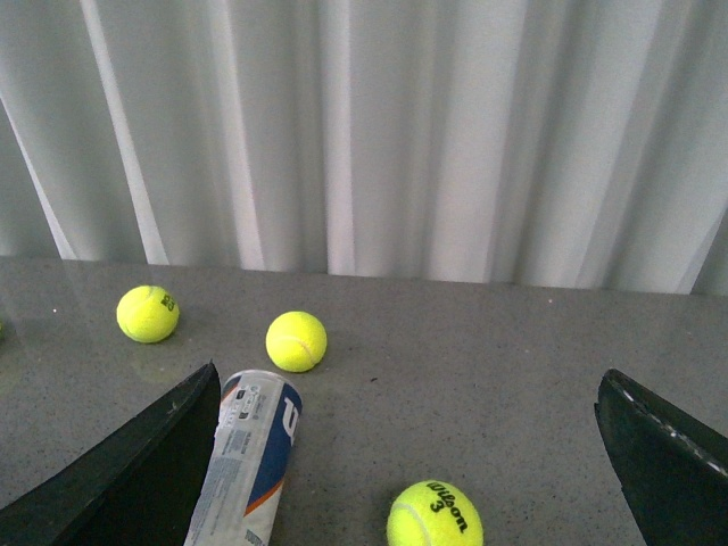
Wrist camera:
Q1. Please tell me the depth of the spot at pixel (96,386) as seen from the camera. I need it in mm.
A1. Approx. 489 millimetres.

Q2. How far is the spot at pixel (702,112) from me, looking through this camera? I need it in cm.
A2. Approx. 56.8 centimetres.

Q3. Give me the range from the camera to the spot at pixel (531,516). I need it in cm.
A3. Approx. 37.0 centimetres.

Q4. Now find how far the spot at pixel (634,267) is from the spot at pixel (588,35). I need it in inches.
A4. Approx. 13.9 inches.

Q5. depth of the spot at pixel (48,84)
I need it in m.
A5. Approx. 0.590 metres.

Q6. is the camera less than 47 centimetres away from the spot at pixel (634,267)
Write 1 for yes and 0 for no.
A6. 0

